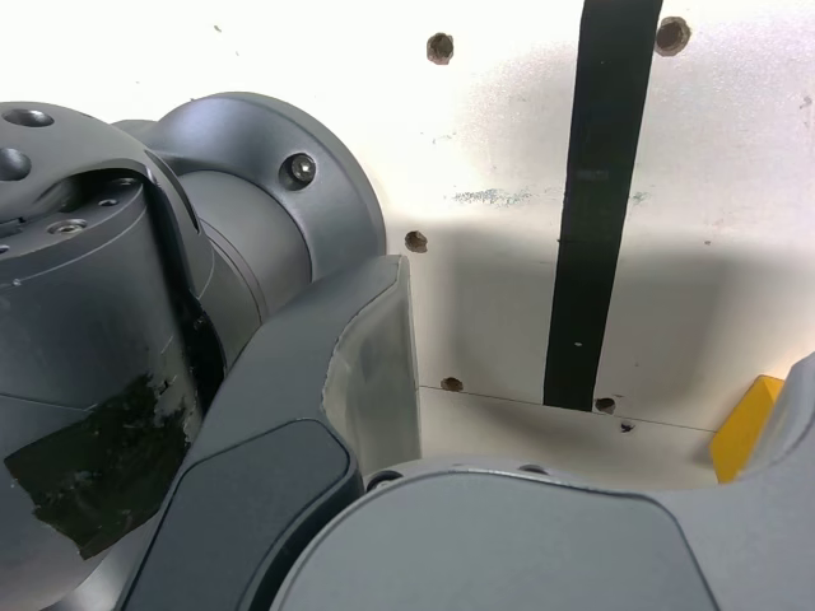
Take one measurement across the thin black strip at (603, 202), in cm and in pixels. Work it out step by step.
True size ≈ 2.0 cm
Edge pixels: (564, 196), (627, 207)
Size in the image = √((627 - 564)² + (207 - 196)²) = 64 px
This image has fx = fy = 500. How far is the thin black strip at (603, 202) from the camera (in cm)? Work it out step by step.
Depth = focal length × true size / size in the image = 500 × 2.0 / 64 = 15.6 cm
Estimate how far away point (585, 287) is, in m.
0.180
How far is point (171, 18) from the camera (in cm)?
17.0
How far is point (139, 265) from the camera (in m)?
0.104
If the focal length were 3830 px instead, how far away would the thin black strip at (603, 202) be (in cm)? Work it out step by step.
Depth = focal length × true size / size in the image = 3830 × 2.0 / 64 = 119.7 cm
